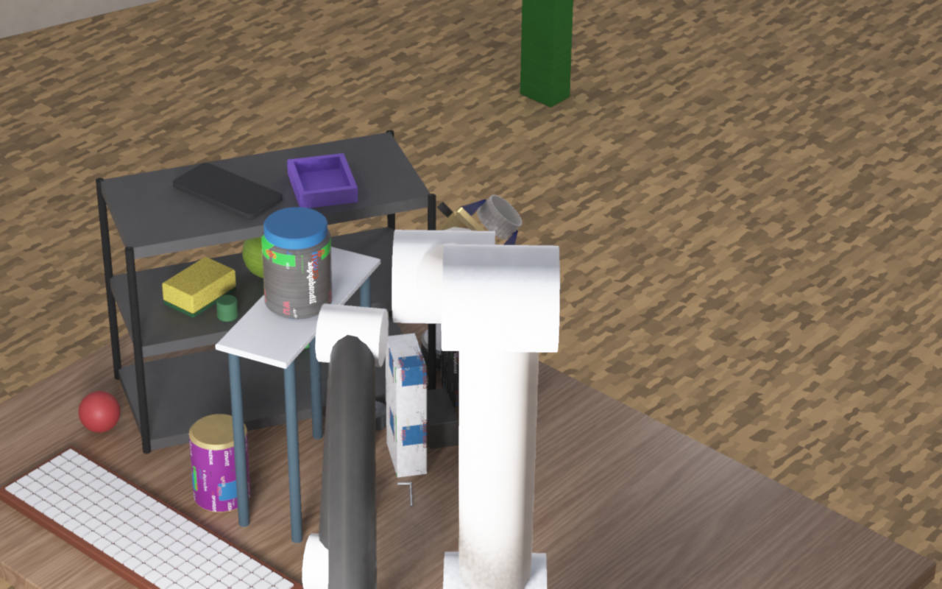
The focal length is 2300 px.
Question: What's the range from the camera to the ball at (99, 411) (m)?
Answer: 3.08

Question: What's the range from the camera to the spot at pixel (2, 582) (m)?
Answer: 3.93

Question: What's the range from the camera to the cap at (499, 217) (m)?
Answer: 2.86

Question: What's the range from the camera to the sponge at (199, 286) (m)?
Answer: 3.05

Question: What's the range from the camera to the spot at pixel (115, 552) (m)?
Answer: 2.88

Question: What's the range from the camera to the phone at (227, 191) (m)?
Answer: 3.01

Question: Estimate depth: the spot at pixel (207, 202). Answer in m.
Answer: 3.00

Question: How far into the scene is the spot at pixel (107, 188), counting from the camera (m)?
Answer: 3.03

